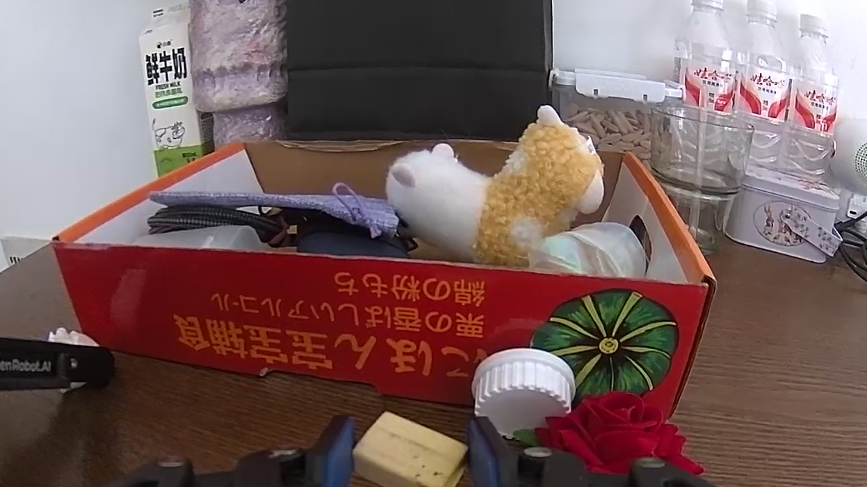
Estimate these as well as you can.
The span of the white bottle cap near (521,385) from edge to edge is 39 mm.
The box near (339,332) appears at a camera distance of 217 mm.
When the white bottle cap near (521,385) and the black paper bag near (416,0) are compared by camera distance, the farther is the black paper bag.
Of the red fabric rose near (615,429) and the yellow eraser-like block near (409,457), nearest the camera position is the yellow eraser-like block.
